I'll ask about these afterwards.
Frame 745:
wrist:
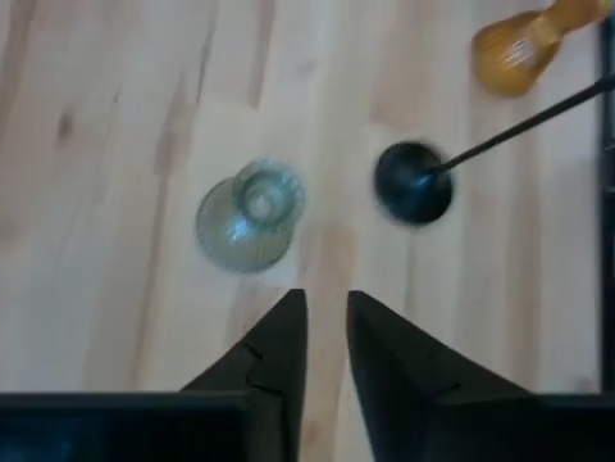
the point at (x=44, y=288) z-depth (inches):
10.0
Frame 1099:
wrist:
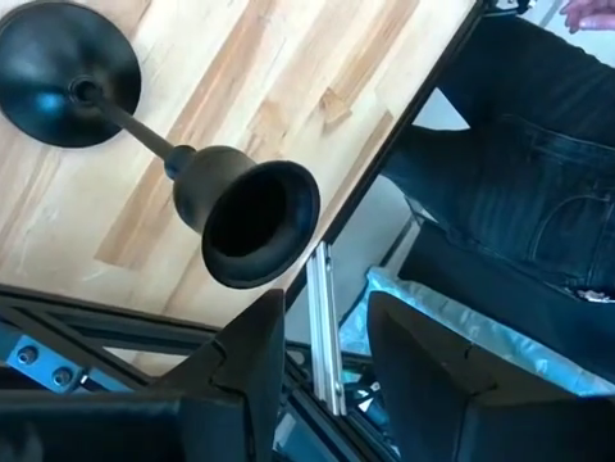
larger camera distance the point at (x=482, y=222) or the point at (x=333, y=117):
point at (x=482, y=222)
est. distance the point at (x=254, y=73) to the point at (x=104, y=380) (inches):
7.9
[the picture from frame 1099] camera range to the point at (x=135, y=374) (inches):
8.8
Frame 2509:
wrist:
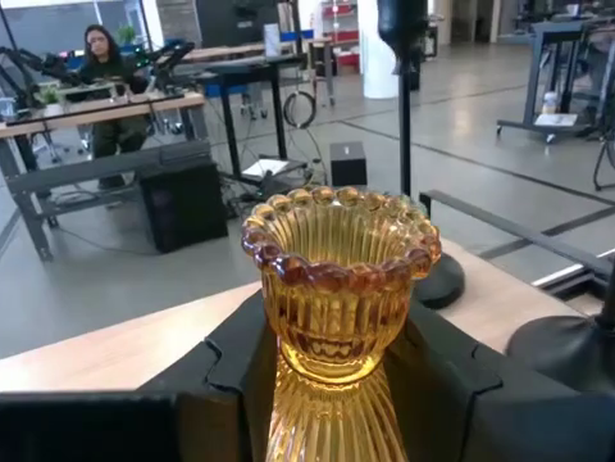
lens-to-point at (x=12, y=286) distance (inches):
92.8
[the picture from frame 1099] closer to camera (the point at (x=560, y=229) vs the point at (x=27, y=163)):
point at (x=27, y=163)
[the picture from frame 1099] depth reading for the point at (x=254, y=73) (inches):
10.6
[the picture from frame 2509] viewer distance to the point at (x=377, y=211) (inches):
3.9
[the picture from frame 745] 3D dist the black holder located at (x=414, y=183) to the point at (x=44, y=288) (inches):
10.5
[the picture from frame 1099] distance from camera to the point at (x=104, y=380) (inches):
8.2
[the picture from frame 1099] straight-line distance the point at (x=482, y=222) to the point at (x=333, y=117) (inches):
16.7
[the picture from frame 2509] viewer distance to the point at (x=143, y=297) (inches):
85.6
